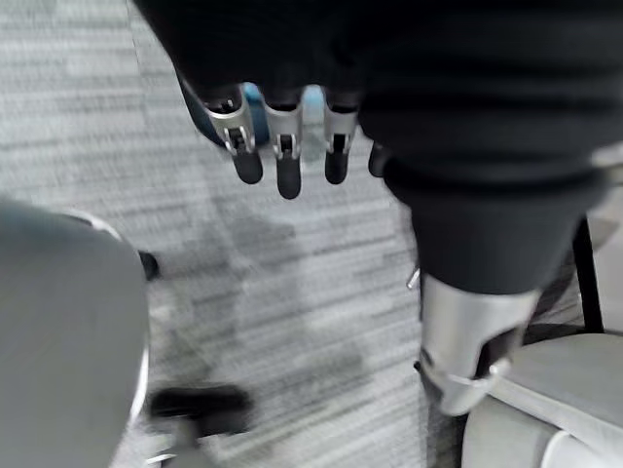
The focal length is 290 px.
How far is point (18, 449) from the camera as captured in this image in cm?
11.7

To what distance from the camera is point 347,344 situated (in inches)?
25.71

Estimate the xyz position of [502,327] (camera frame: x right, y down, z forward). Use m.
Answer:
(0.039, 0.018, 0.063)

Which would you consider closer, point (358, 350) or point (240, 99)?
point (240, 99)

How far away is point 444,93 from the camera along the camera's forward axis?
52 mm

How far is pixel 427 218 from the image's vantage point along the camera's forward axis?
62 mm

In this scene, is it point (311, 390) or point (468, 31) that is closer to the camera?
point (468, 31)

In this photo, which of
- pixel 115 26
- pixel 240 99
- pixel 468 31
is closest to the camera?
pixel 468 31

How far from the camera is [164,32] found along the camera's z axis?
6.6 centimetres

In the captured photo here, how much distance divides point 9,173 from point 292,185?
0.55 meters

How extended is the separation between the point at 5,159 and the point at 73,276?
0.50 meters

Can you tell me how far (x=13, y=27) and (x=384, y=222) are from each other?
74.9 cm

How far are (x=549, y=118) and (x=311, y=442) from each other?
72.5 cm

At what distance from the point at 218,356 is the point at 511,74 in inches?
24.15

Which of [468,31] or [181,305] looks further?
[181,305]

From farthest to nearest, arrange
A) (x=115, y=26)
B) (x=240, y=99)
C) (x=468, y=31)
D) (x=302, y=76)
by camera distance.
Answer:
(x=115, y=26)
(x=240, y=99)
(x=302, y=76)
(x=468, y=31)

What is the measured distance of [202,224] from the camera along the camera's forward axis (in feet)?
1.80

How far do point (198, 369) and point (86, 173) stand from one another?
390 millimetres

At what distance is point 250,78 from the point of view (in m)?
0.08

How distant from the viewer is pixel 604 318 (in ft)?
2.72

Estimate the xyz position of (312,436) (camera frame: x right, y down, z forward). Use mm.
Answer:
(-17, 410, 622)

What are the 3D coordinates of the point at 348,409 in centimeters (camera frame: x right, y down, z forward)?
(5.9, 37.2, 65.1)

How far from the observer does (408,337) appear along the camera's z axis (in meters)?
0.71
